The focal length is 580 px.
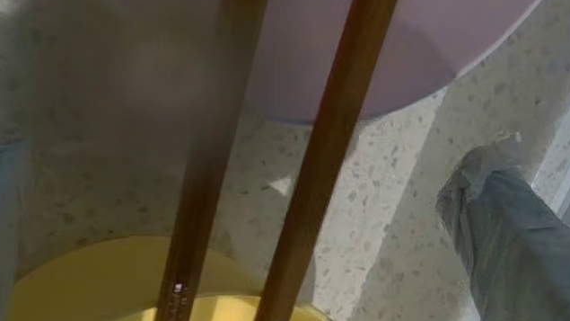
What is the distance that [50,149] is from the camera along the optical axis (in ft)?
0.48

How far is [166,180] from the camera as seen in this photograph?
0.17 meters

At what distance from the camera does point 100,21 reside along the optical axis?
0.14m

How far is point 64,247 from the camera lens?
0.513 feet

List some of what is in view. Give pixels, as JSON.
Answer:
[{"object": "chopsticks", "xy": [321, 174]}]

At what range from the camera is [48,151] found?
14.7 cm
